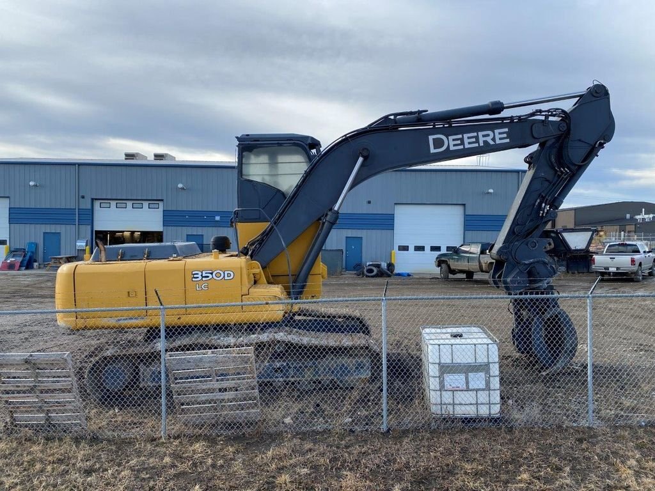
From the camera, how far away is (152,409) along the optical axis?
6.58 metres

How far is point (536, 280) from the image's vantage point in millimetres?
7441

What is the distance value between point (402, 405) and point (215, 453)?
2.43m

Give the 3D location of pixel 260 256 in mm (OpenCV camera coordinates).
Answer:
(-960, 159, 7316)

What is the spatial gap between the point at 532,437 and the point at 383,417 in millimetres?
1614

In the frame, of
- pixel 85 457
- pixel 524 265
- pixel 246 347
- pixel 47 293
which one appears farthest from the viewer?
pixel 47 293

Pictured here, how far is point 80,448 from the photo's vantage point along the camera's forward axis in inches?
214

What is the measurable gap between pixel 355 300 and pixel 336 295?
1157 centimetres

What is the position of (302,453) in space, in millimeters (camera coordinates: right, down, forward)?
(-258, 2128, 5254)

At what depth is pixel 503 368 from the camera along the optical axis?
8.05 m

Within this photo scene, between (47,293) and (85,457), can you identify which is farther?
(47,293)

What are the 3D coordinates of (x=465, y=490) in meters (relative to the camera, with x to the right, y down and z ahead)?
(1.22, 2.15, 4.52)

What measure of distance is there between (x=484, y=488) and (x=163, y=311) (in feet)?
12.2

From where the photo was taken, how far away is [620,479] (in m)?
4.70

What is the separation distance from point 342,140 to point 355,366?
314 centimetres

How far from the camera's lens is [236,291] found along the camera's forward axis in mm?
6824

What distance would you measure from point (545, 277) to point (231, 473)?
16.7 feet

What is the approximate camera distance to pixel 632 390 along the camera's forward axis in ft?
23.1

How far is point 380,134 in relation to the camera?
7352 mm

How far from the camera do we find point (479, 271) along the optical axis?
22.3m

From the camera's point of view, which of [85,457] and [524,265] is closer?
[85,457]

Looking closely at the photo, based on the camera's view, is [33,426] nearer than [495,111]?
Yes

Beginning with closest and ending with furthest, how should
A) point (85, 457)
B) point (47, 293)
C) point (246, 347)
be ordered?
point (85, 457) → point (246, 347) → point (47, 293)
